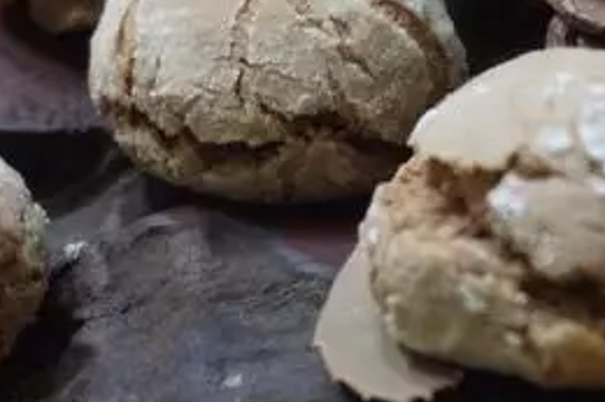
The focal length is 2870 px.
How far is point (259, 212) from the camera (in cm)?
33.5
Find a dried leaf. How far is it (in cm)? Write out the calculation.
Pixel: (371, 345)
Edge pixels: (331, 286), (417, 400)
Size in the image = sqrt((417 - 331)**2 + (400 - 286)**2) = 143 px
True size ~ 1.5 cm
Depth = focal length * true size / size in the image = 2870 * 1.5 / 143 = 30.1 cm
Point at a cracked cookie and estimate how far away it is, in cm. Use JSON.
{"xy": [587, 226], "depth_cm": 28.3}
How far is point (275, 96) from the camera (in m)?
0.33
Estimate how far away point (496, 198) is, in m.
0.29
